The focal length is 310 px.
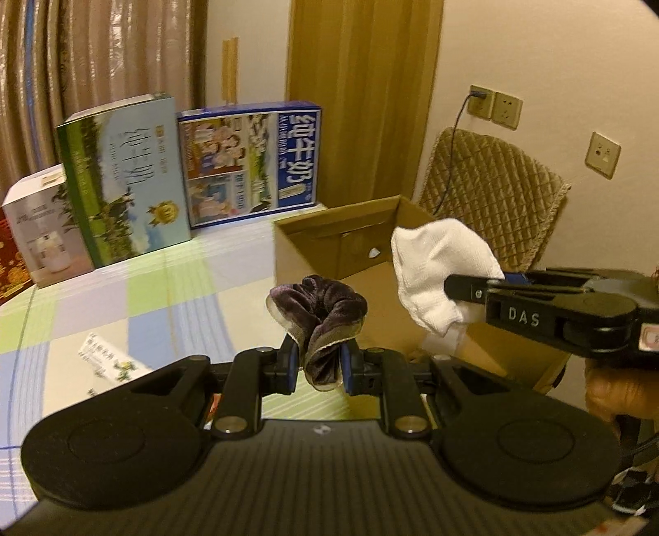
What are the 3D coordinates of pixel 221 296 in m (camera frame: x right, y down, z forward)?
(-0.149, 0.052, 0.440)

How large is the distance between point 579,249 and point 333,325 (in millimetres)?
795

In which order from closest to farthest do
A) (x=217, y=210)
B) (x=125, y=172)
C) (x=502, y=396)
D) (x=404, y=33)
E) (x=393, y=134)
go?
(x=502, y=396) → (x=125, y=172) → (x=217, y=210) → (x=404, y=33) → (x=393, y=134)

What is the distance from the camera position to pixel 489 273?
0.20 meters

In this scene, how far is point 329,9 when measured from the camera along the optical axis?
0.52m

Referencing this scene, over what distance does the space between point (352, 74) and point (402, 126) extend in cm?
25.5

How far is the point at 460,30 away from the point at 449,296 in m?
0.88

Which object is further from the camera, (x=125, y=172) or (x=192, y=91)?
(x=192, y=91)

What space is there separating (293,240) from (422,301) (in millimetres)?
207

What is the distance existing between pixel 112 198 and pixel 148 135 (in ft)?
0.39

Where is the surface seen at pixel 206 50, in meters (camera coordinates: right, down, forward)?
(-0.490, -0.895, 1.015)

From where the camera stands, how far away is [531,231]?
2.050 feet

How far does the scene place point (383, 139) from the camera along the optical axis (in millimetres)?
825

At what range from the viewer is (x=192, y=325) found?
38.8 cm

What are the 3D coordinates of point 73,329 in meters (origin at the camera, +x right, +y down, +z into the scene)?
(-0.372, 0.102, 0.342)

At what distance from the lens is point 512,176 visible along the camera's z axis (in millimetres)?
648

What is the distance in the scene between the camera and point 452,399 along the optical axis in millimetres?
70

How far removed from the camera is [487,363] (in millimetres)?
361

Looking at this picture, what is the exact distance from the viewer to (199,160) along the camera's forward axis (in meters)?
0.50

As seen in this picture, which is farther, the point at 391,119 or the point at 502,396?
the point at 391,119

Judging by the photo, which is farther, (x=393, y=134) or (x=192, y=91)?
(x=192, y=91)

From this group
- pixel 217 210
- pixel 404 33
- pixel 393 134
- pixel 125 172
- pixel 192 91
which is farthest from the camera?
pixel 192 91

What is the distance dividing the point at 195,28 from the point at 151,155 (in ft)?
3.34
